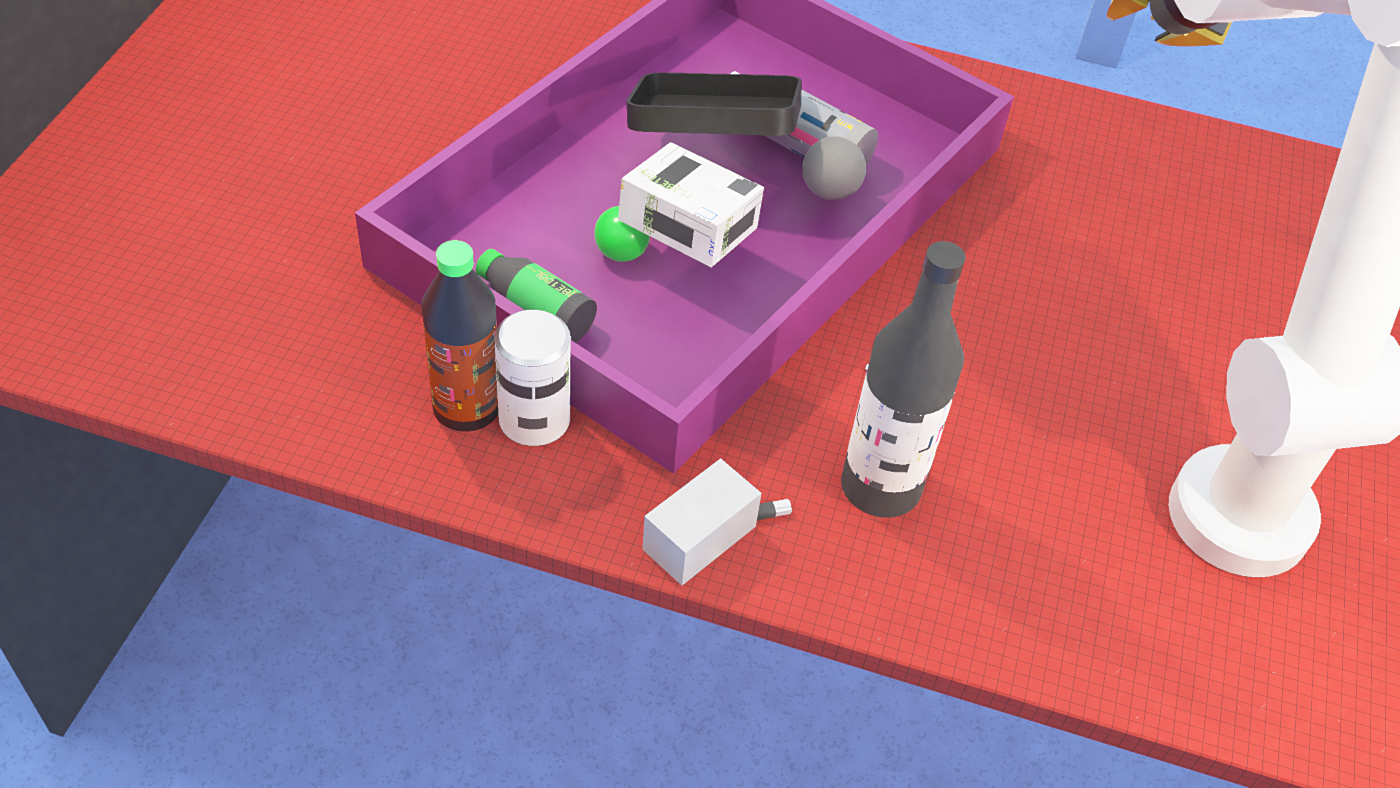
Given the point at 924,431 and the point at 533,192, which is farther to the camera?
the point at 533,192

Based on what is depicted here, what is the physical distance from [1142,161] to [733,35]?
0.500 meters

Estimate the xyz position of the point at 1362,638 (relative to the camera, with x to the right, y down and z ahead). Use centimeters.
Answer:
(58.2, 21.5, 130.5)

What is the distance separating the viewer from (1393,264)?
1116mm

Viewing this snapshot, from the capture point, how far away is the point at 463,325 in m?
1.269

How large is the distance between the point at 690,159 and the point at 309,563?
40.93 inches

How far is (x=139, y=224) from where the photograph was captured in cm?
151.7

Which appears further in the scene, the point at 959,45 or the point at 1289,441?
the point at 959,45

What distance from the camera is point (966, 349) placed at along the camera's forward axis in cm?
148.9

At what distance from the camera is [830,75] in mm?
1745

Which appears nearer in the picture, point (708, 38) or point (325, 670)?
point (708, 38)

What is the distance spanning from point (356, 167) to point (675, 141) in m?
0.348

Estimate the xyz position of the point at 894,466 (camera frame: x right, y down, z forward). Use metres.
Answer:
(0.169, 0.063, 1.291)

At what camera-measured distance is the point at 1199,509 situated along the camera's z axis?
133.9cm

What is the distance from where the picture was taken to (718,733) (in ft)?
6.813

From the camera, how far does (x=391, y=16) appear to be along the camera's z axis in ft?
5.778

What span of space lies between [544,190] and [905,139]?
0.416 metres

